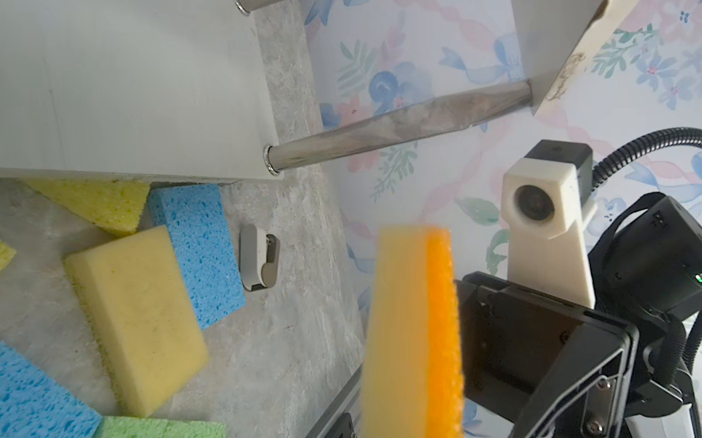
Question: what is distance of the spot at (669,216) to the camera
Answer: The camera sees the spot at (669,216) at a depth of 8.8 inches.

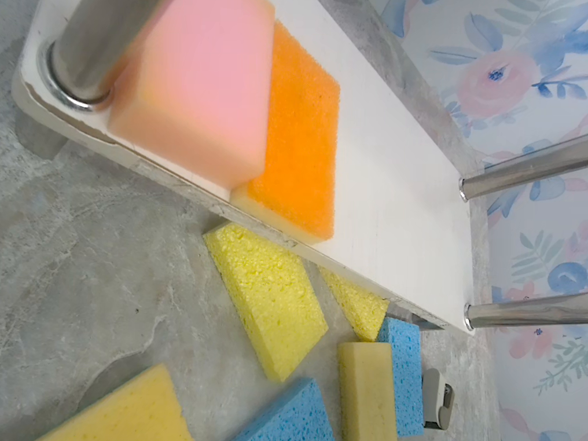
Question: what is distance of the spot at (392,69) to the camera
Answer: The camera sees the spot at (392,69) at a depth of 23.6 inches.

